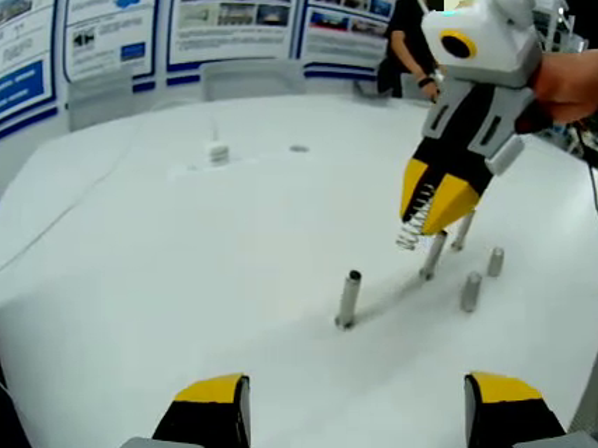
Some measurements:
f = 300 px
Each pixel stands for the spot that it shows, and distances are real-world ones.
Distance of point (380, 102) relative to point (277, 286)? Best guess: 104.1 centimetres.
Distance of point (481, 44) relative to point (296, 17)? Best guess: 234.7 centimetres.
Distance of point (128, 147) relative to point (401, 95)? Best guess: 137.7 centimetres.
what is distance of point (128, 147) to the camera Point (128, 147) sits about 59.2 centimetres away.
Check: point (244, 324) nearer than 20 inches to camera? yes
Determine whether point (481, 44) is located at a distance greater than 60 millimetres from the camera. yes
